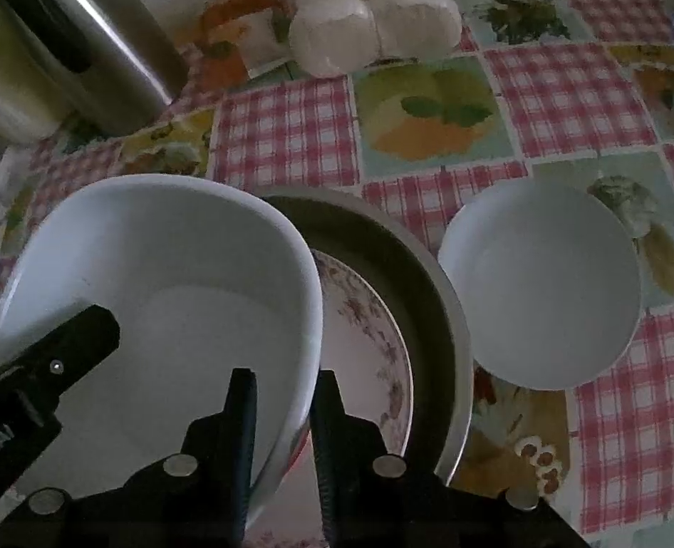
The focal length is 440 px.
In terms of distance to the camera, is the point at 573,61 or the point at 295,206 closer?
the point at 295,206

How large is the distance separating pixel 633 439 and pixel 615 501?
0.038 meters

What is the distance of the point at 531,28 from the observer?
13.30 inches

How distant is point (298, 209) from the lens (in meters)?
0.259

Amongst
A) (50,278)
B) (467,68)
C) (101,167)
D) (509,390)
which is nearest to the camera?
(50,278)

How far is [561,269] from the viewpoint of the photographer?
0.751 feet

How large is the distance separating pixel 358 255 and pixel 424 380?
79mm

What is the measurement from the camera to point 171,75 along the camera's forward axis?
1.328ft

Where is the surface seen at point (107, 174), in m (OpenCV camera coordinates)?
(-0.231, -0.102, 0.394)

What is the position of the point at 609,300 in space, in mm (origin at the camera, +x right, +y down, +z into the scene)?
(148, 14, 203)

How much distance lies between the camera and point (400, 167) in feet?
1.027

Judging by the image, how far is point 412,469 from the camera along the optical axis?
0.081 meters

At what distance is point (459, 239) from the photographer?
231 mm

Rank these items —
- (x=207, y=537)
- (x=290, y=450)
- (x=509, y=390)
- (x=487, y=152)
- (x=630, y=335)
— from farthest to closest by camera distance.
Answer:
(x=487, y=152), (x=509, y=390), (x=630, y=335), (x=290, y=450), (x=207, y=537)

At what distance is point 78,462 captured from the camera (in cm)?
12.5

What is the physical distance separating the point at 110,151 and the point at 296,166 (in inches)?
8.91

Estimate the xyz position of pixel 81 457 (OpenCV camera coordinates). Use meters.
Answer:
(-0.089, 0.067, 0.128)

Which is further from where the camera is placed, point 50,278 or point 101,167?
point 101,167

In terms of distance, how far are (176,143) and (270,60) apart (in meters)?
0.119

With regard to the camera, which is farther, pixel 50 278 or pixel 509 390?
pixel 509 390

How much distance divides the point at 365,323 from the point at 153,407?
11.7cm

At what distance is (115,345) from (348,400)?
12.5cm

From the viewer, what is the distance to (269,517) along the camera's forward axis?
0.203 meters
